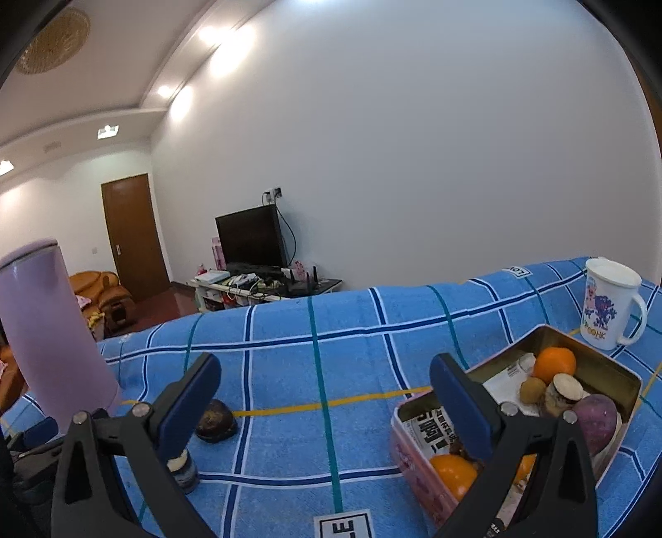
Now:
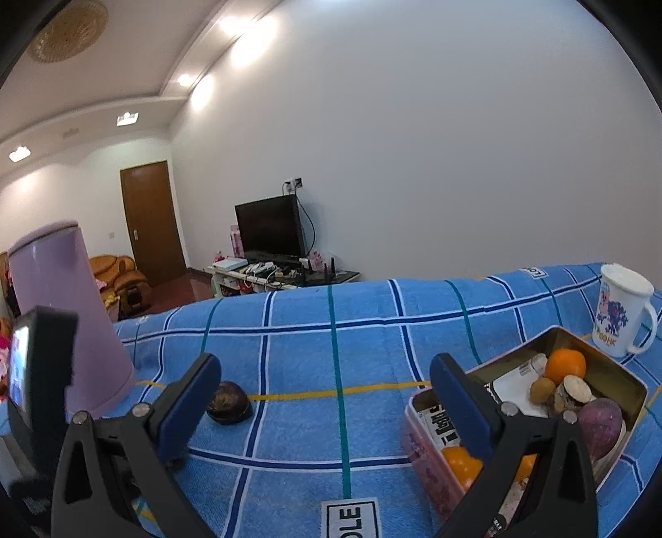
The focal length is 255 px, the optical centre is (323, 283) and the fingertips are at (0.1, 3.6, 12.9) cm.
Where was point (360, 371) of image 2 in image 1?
[345, 383]
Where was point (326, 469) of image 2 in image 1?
[316, 484]
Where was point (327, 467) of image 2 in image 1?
[316, 482]
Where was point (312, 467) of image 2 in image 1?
[301, 482]
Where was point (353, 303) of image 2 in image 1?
[334, 313]
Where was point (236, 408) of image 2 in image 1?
[221, 426]
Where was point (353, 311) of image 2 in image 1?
[335, 321]
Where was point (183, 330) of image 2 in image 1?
[165, 347]
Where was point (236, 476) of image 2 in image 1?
[226, 494]
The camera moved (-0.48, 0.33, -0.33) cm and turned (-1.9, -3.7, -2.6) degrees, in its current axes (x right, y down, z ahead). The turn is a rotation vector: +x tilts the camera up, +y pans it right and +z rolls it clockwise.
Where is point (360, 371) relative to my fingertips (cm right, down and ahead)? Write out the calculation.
Match in image 1: (345, 383)
Lens distortion: small
Without the rotation = (345, 383) rotated by (1.9, 3.7, 2.6) degrees = (357, 375)
Disparity in y = 375 - 371 = 4 px, too small to triangulate
Estimated depth ≈ 23.7 cm
Right of the camera ≈ 3.6 cm
Down from the camera ≈ 8.6 cm
From the fingertips = (right, down, depth) - fingertips = (3.6, 8.6, 23.7) - (0.1, 3.6, 12.9) = (3.5, 5.0, 10.8) cm
Would closing now pinch that exact spot? no
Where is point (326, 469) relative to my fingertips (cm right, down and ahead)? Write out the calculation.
Match in image 1: (316, 484)
Lens distortion: too large to triangulate
Estimated depth ≈ 14.8 cm
Right of the camera ≈ 0.3 cm
Down from the camera ≈ 13.5 cm
From the fingertips = (right, down, depth) - fingertips = (0.3, 13.5, 14.8) - (0.1, 3.6, 12.9) = (0.2, 9.9, 1.9) cm
Would closing now pinch that exact spot? no
